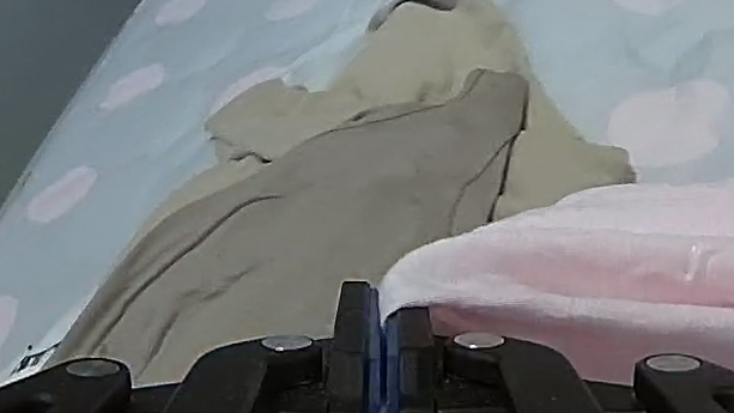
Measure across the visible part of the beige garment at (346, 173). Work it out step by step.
Physical size ≈ 27.1 cm
Edge pixels: (92, 299), (531, 82)
Size in pixels = √((531 − 92)² + (299 − 82)²) = 490 px
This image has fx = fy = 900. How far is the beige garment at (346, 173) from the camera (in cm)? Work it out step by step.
Distance from the camera = focal length × physical size / size in pixels = 900 × 27.1 / 490 = 49.8 cm
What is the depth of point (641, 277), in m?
0.146
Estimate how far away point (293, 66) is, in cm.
72.1
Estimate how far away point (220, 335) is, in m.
0.384
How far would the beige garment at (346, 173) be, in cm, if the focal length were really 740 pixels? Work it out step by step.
Distance from the camera = focal length × physical size / size in pixels = 740 × 27.1 / 490 = 40.9 cm
